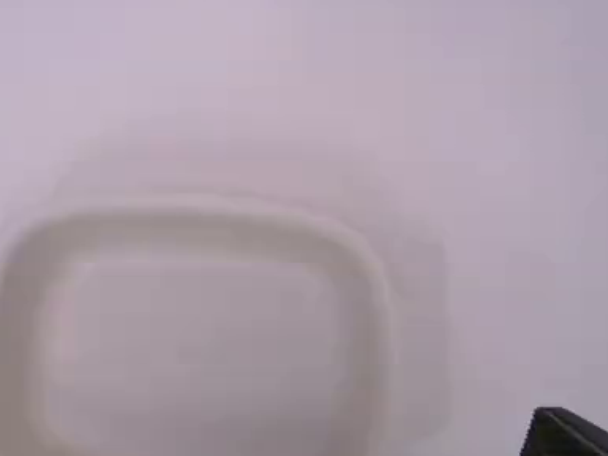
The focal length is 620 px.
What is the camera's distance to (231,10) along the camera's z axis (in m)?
0.37

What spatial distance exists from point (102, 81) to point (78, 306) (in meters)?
0.13

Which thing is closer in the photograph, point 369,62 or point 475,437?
point 475,437

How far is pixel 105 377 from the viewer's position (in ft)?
0.99

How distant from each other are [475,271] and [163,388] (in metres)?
0.17

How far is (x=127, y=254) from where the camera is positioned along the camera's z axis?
31.7cm

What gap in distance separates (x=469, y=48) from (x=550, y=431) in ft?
1.04

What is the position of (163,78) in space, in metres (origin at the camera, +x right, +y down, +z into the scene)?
(-0.081, -0.087, 0.353)

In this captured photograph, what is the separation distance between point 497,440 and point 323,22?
0.25m

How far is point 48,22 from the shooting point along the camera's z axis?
0.36 meters

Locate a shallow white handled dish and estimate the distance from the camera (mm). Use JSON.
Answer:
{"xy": [21, 306], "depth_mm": 293}

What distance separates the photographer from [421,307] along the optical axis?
1.078ft

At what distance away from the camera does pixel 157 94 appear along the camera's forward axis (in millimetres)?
350

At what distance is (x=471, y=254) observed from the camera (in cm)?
33.9

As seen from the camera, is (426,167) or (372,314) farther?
(426,167)

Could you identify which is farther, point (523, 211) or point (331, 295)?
point (523, 211)

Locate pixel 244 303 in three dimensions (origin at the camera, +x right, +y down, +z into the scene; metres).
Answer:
(-0.031, 0.038, 0.318)

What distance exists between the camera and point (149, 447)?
0.30 metres
